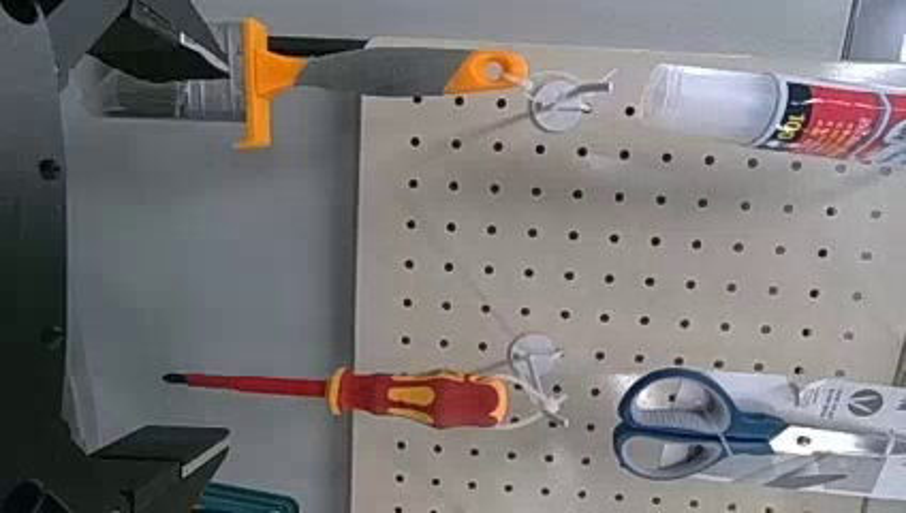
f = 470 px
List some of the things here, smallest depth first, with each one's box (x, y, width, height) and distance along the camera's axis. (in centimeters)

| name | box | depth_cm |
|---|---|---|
| red spray can | [643, 64, 263, 103] | 22.5 |
| orange gray scraper | [237, 19, 291, 131] | 23.2 |
| red screwdriver | [162, 368, 347, 62] | 25.2 |
| beige pegboard | [353, 47, 553, 466] | 33.0 |

